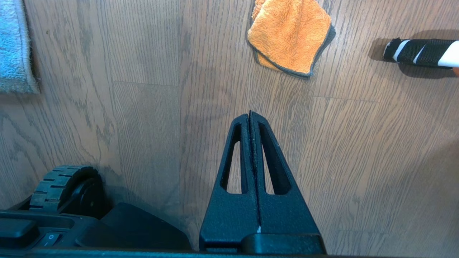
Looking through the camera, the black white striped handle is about 29.7 centimetres away.
